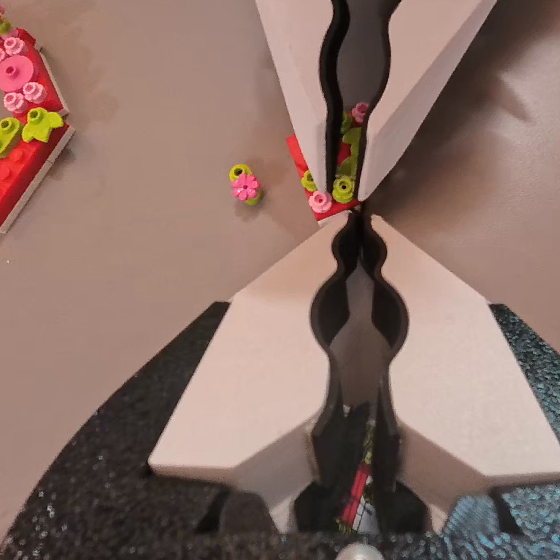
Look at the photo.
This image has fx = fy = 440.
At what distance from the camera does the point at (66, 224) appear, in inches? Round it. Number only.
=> 7
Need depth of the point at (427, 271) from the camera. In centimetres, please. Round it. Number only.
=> 10
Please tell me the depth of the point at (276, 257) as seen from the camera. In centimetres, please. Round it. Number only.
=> 16
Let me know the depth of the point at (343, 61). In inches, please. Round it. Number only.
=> 7
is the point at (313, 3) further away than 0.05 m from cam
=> Yes.
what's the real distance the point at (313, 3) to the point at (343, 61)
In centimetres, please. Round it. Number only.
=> 6
